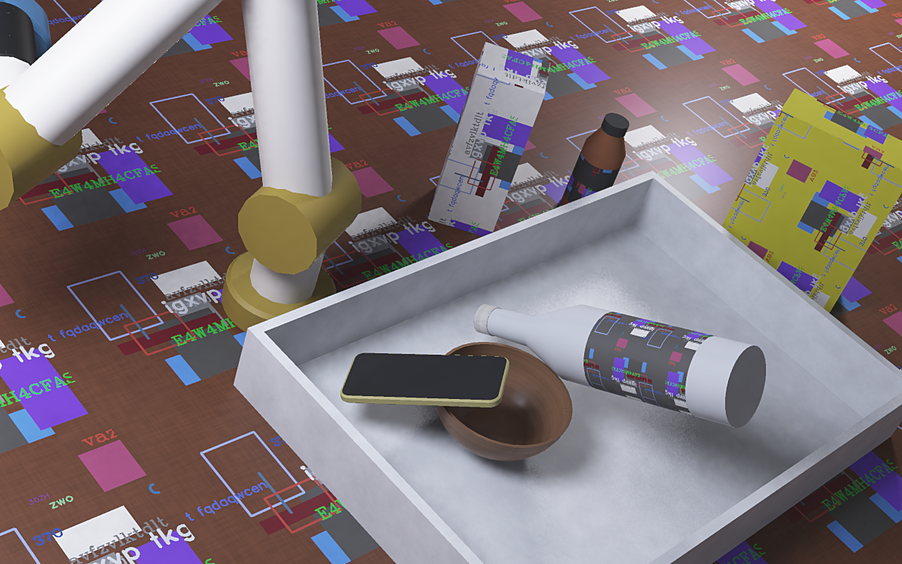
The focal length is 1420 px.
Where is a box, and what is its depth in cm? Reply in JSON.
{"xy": [489, 139], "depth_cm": 153.8}
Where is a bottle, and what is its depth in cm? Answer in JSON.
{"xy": [598, 159], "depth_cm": 164.2}
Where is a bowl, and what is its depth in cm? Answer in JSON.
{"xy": [519, 412], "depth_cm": 140.2}
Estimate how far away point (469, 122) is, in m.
1.53
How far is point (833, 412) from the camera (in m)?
1.55
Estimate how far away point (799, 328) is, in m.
1.58
